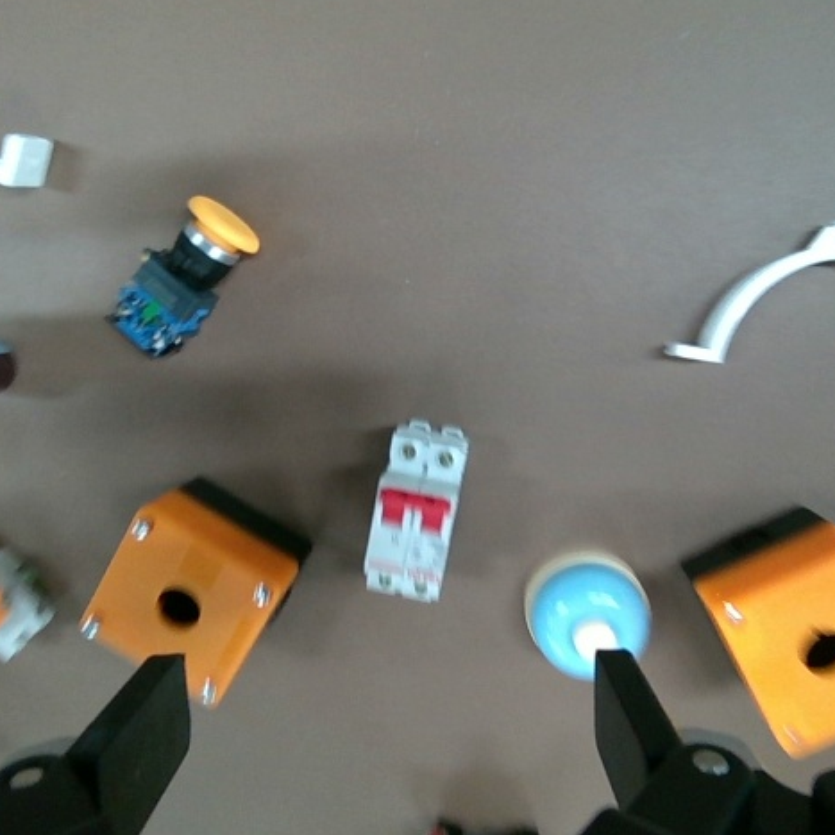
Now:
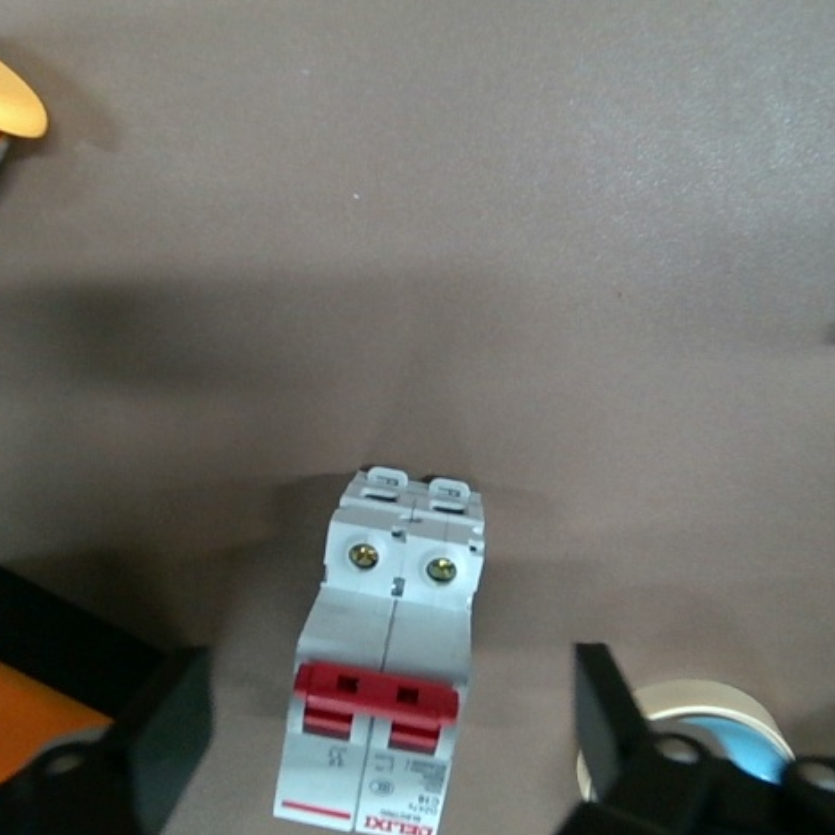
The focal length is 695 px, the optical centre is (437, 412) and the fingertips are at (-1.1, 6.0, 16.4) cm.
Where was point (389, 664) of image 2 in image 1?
[421, 492]
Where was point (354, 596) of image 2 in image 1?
[404, 471]
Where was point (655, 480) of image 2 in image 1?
[562, 433]
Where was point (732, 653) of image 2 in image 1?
[609, 532]
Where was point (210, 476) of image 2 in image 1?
[325, 427]
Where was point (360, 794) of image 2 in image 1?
[405, 558]
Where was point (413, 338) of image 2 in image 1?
[436, 357]
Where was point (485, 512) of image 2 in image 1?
[471, 449]
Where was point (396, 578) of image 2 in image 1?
[424, 464]
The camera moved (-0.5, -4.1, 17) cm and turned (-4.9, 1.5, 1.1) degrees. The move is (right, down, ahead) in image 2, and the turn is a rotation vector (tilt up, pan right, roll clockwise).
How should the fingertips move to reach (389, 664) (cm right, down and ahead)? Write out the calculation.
In image 1: (421, 492)
Lens distortion: small
Without the rotation = (421, 492) rotated by (4.9, -1.5, -1.1) degrees = (404, 433)
Shift in y = 433 - 664 = -231 px
Pixels from centre = 433 - 412 = 21 px
Depth = (focal length * move down - pixels from centre * move ahead) / shift = (695 * (-4.1) - 21 * 17) / (-231) = (-2849.5 - 357) / (-231) = -3206.5 / (-231) = 13.9 cm
Right of the camera = (x - centre x) * depth / focal length = (389 - 437) * 13.9 / 695 = -1.0 cm
Down from the camera = (y - centre y) * depth / focal length = (664 - 412) * 13.9 / 695 = 5.0 cm
Offset = (right, down, depth) - fingertips = (-1.0, 5.0, 13.9) - (-1.1, 6.0, 16.4) = (0.1, -1.0, -2.5) cm
Between the fingers? maybe
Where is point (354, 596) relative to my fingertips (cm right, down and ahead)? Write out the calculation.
In image 1: (404, 471)
Lens distortion: small
Without the rotation = (404, 471) rotated by (4.9, -1.5, -1.1) degrees = (386, 412)
Shift in y = 412 - 596 = -184 px
Pixels from centre = 412 - 412 = 0 px
Depth = (focal length * move down - pixels from centre * move ahead) / shift = (695 * (-4.1) - 0 * 17) / (-184) = (-2849.5 - 0) / (-184) = -2849.5 / (-184) = 15.5 cm
Right of the camera = (x - centre x) * depth / focal length = (354 - 437) * 15.5 / 695 = -1.9 cm
Down from the camera = (y - centre y) * depth / focal length = (596 - 412) * 15.5 / 695 = 4.1 cm
Offset = (right, down, depth) - fingertips = (-1.9, 4.1, 15.5) - (-1.1, 6.0, 16.4) = (-0.8, -1.9, -0.9) cm
Between the fingers? no
